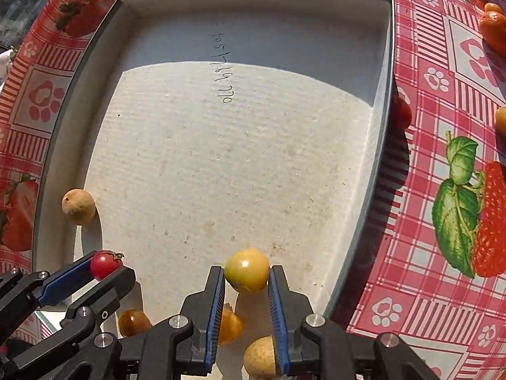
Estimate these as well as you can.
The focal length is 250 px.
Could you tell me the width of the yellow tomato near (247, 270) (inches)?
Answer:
Maybe 0.8 inches.
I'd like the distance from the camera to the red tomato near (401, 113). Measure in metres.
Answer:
0.100 metres.
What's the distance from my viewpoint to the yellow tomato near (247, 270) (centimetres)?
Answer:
It's about 10.8 centimetres away.
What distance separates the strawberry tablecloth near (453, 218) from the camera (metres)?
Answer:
I'd say 0.105 metres.
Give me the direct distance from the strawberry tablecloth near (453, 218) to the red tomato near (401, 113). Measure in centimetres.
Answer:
They're about 6.7 centimetres apart.
